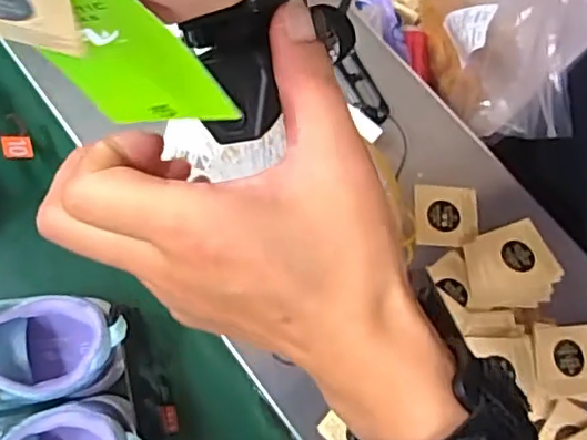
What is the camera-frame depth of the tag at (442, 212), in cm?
47.9
